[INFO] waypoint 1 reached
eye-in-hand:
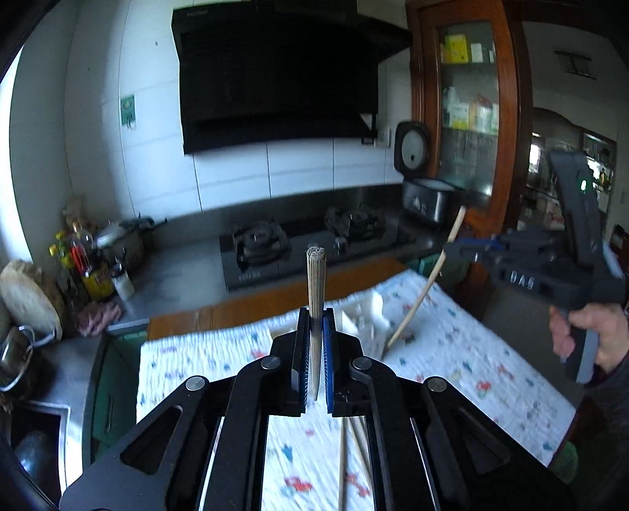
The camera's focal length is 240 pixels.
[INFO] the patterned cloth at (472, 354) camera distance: 413 mm
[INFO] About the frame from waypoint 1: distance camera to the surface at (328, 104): 912 mm
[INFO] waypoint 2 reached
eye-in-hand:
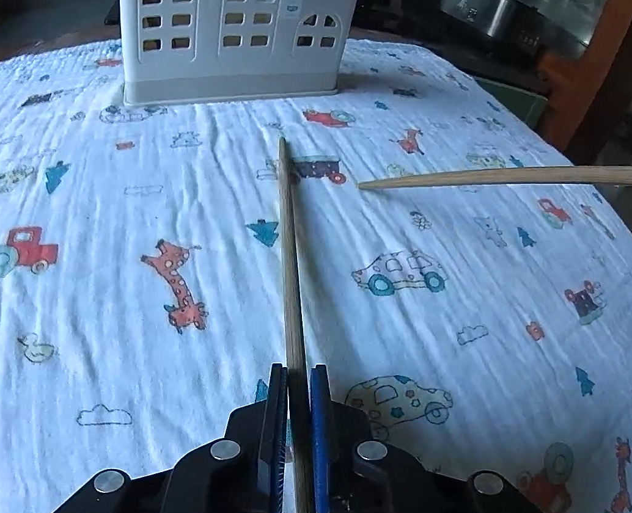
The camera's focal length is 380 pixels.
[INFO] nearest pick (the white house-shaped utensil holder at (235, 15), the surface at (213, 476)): The surface at (213, 476)
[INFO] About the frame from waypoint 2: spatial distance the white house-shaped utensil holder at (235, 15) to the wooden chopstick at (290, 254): 196 mm
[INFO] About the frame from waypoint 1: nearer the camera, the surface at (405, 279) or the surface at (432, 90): The surface at (405, 279)
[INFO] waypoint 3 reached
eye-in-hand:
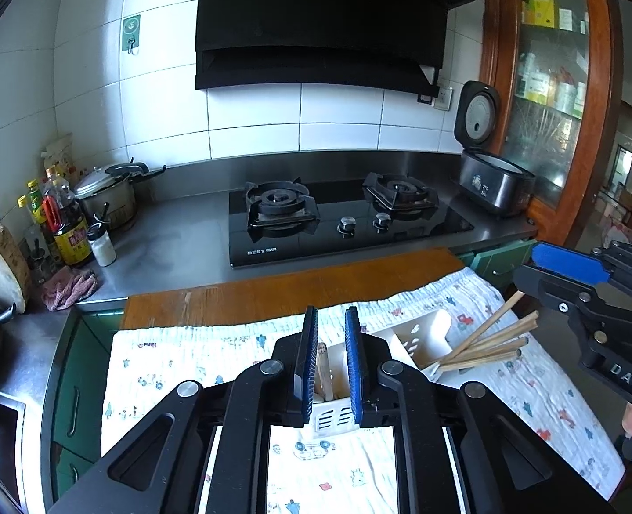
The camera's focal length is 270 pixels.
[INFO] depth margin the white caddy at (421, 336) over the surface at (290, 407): 248 mm
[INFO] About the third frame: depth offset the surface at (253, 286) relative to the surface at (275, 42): -84 mm
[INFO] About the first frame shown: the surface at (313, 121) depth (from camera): 958 mm
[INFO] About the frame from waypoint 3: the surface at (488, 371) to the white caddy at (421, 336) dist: 186 mm
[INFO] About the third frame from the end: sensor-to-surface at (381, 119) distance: 1130 mm
